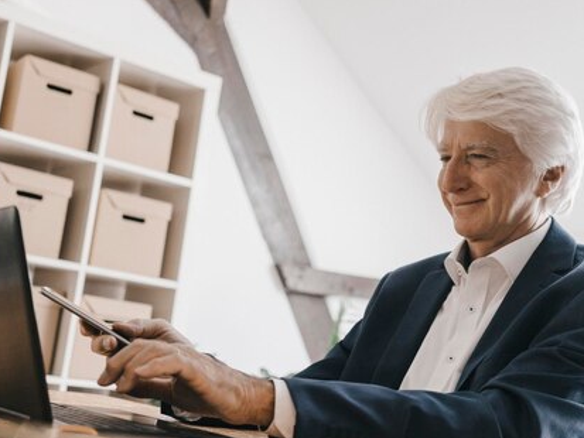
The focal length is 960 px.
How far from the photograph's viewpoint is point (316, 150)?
15.0 feet

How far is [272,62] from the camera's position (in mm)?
4471

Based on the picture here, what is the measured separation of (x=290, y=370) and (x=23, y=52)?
6.04 ft

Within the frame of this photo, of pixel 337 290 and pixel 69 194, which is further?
pixel 337 290

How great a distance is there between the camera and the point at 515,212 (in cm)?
177

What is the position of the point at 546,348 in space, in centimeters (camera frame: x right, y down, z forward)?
(33, 17, 124)

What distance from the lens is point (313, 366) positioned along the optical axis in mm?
1797

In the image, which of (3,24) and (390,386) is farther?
(3,24)

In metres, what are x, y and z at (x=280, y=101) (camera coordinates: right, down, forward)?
(-0.05, -0.55, 4.47)

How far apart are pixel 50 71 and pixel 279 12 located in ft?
5.14

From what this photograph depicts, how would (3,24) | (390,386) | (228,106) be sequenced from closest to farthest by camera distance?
1. (390,386)
2. (3,24)
3. (228,106)

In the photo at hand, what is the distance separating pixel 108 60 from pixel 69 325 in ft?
3.06

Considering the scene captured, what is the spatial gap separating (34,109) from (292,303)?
5.38 feet

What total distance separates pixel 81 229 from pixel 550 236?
2.05 m

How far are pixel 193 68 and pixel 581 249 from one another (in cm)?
224

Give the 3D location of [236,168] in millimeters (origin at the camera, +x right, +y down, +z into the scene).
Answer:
(-243, -222, 4269)

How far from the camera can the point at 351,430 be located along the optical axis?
3.54 ft

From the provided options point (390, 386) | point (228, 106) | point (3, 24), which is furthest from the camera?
point (228, 106)

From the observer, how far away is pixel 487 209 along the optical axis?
1.77 meters

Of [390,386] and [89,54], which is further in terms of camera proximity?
[89,54]

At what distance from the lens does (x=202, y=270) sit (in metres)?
4.13

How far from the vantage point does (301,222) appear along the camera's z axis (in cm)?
449

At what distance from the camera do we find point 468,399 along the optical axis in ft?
3.78
